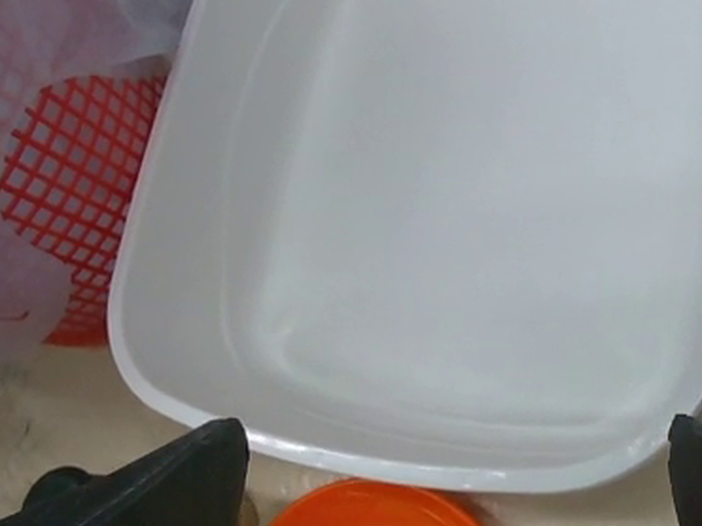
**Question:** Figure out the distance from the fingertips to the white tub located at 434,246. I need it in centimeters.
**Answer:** 23.6 centimeters

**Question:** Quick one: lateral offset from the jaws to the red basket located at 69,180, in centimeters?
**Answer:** 17.1 centimeters to the left

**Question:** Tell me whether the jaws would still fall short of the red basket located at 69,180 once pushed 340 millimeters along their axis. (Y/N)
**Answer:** N

